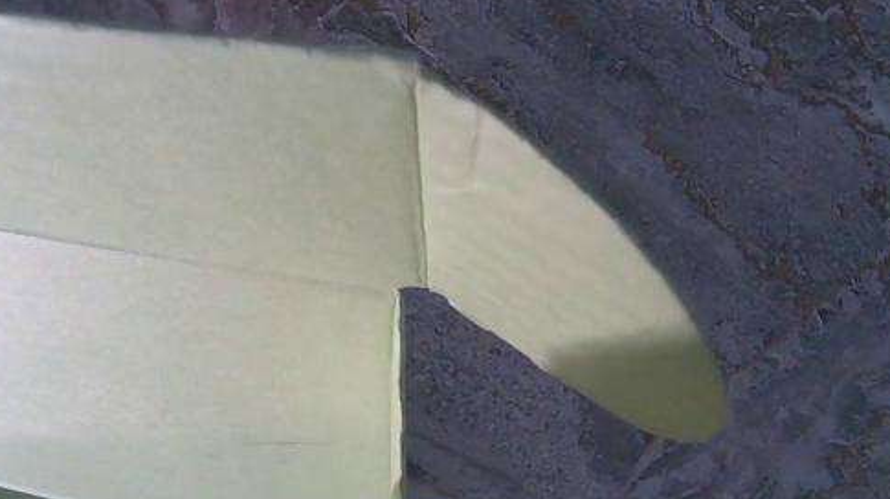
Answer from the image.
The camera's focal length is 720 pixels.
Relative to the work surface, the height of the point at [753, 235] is 0 cm.
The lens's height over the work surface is 22 cm.
